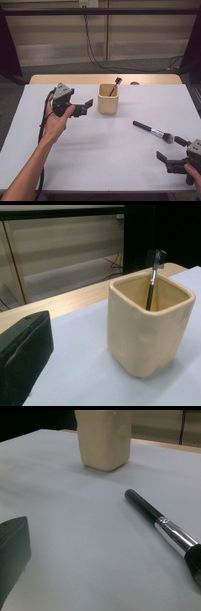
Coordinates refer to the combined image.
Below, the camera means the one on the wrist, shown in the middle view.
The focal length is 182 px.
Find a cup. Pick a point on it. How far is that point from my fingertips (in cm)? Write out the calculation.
Where the fingertips would meet: at (134, 317), depth ≈ 11.4 cm
Cup: at (148, 321), depth ≈ 17.4 cm
Forward = object depth − fingertip depth = 17.4 − 11.4 = 6.0 cm
Right of the fingertips ≈ 1.9 cm
Down from the fingertips ≈ 0.8 cm
Straight-line distance = √(forward² + right² + down²) = √(6.0² + 1.9² + 0.8²) = 6.3 cm
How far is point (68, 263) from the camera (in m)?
1.539
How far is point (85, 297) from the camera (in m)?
0.421
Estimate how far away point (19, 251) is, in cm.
123.8
